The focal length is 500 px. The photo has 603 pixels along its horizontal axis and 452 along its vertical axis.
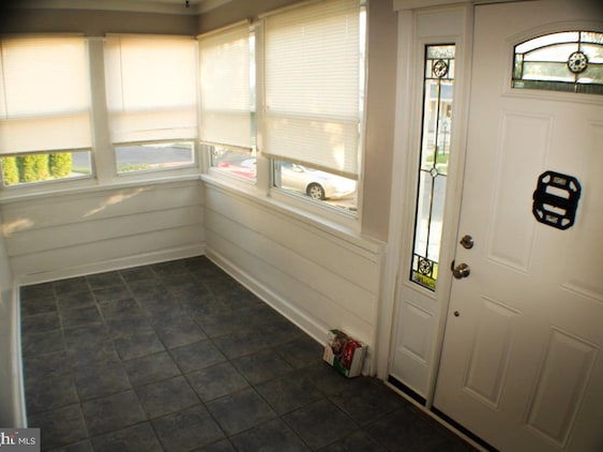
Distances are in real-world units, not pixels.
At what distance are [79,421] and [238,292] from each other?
6.18 ft

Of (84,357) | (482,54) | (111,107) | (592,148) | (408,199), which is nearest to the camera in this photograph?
(592,148)

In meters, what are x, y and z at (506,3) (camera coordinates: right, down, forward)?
(0.89, -0.97, 2.16)

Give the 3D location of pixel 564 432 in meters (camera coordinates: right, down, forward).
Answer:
(1.17, 0.92, 2.19)

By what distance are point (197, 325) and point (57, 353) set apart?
988 millimetres

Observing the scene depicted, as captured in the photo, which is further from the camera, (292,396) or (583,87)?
(292,396)

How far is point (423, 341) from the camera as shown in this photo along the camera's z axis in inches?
114

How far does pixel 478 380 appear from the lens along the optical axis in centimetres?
258

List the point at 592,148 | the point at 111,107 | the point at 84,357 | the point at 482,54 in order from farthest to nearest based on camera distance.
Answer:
1. the point at 111,107
2. the point at 84,357
3. the point at 482,54
4. the point at 592,148

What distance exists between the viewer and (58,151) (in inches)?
182

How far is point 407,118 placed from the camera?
2.68 meters

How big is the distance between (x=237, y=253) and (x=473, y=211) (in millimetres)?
2754

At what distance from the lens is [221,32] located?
4446 mm

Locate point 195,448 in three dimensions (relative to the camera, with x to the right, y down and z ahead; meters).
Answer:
(-0.55, 1.16, 2.61)

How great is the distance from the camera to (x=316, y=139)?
3421mm

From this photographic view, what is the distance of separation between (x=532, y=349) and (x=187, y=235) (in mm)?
3898

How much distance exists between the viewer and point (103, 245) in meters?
4.96

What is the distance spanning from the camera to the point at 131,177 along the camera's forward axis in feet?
16.5

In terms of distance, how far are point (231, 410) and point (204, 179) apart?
9.32ft

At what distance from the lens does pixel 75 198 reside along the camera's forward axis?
15.5 feet

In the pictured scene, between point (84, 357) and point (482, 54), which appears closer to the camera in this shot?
point (482, 54)

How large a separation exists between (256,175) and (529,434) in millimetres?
2890

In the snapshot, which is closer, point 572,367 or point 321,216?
point 572,367
